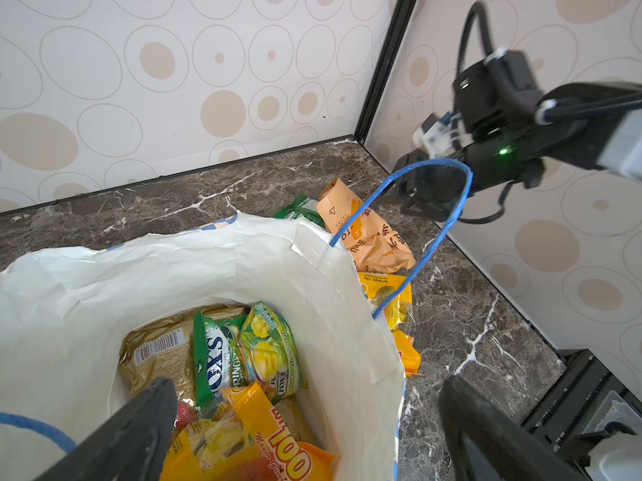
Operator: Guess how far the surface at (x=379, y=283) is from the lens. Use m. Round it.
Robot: About 0.47 m
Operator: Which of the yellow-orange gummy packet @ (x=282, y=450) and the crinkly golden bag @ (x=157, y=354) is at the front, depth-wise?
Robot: The yellow-orange gummy packet
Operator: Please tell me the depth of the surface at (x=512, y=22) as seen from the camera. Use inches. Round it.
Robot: About 20 in
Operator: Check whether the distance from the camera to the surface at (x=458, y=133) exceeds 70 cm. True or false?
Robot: False
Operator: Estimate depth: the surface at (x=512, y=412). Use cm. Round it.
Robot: About 46 cm
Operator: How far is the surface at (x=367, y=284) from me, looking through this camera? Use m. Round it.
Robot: About 0.46 m
